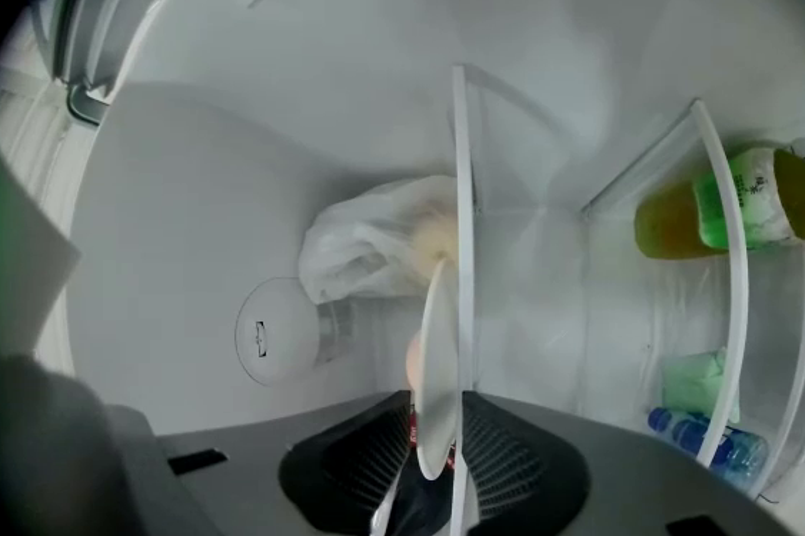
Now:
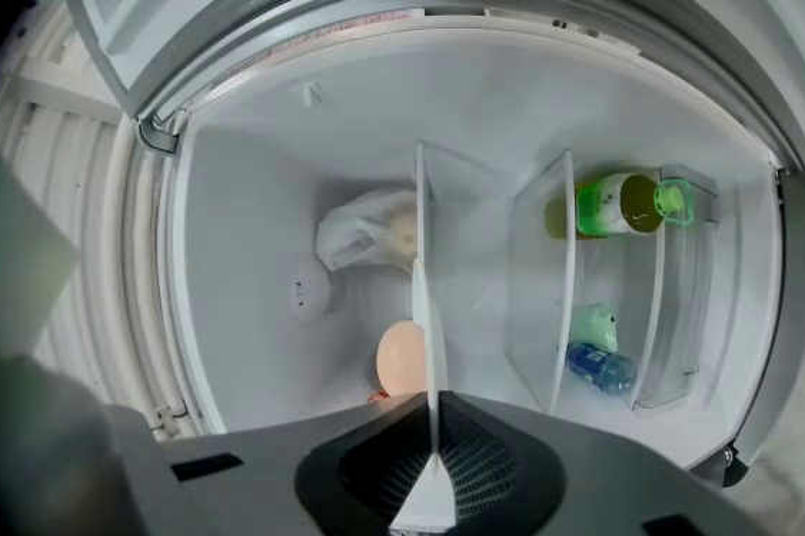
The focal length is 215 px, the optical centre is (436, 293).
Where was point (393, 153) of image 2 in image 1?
[412, 102]
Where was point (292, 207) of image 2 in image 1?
[258, 204]
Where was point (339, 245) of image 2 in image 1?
[330, 264]
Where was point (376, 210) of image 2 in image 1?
[389, 208]
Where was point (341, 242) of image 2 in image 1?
[333, 259]
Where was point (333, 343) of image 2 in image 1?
[329, 405]
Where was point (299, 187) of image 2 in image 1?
[273, 176]
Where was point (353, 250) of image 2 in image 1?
[354, 274]
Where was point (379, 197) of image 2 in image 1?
[394, 189]
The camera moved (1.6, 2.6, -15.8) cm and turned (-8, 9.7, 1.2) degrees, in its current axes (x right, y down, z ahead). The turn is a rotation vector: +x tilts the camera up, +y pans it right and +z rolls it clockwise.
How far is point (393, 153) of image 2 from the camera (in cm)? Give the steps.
In image 1: (412, 102)
Lens distortion: too large to triangulate
Estimated depth ≈ 27.0 cm
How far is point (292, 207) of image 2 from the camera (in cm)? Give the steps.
In image 1: (258, 204)
Lens distortion: too large to triangulate
Estimated depth ≈ 28.2 cm
